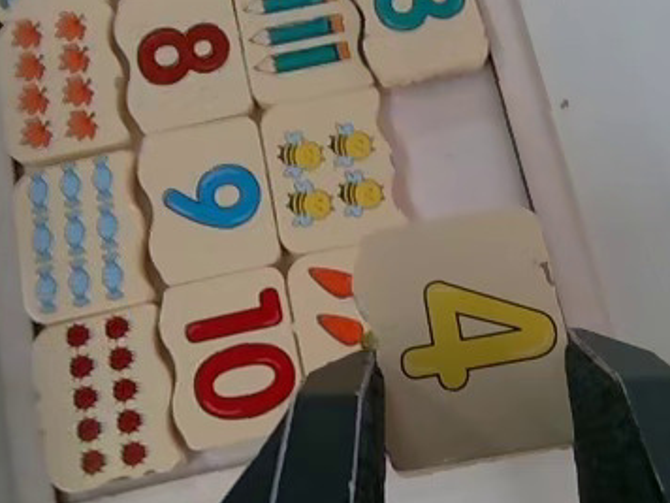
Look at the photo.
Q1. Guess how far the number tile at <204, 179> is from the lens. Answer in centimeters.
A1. 16.3 cm

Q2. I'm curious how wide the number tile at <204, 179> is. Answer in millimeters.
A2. 26 mm

